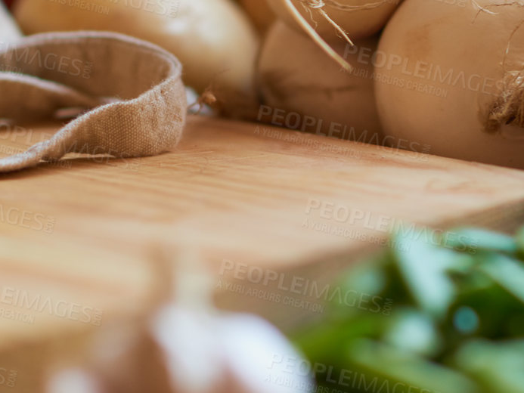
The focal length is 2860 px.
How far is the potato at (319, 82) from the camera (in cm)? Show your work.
Edge pixels: (256, 83), (373, 83)
Actual size ≈ 3.5 cm
Apparent size = 373 - 256 = 117 px
Distance from the camera = focal length × actual size / apparent size = 2860 × 3.5 / 117 = 85.6 cm
